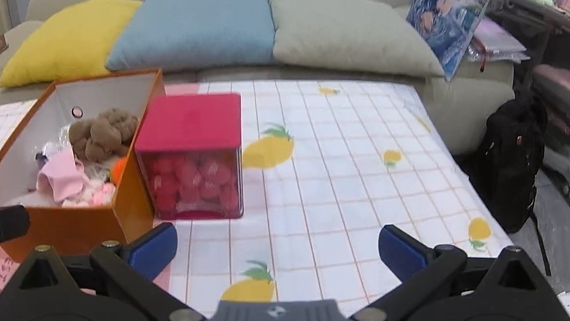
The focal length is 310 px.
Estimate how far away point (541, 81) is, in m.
1.01
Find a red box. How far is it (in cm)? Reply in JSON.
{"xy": [189, 139], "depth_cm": 32.7}
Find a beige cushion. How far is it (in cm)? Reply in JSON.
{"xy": [331, 30], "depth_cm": 70.8}
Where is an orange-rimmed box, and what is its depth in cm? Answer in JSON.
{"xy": [70, 229], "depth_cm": 26.0}
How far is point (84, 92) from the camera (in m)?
0.47
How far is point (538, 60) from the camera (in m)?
1.35
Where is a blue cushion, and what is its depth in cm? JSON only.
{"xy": [198, 30], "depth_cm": 69.0}
